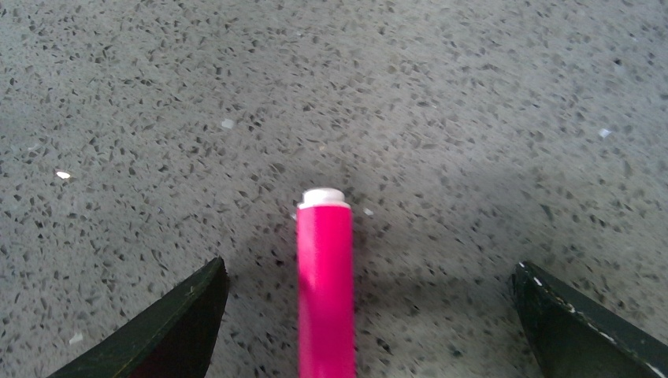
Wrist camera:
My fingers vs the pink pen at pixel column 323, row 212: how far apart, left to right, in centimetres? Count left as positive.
+1.1

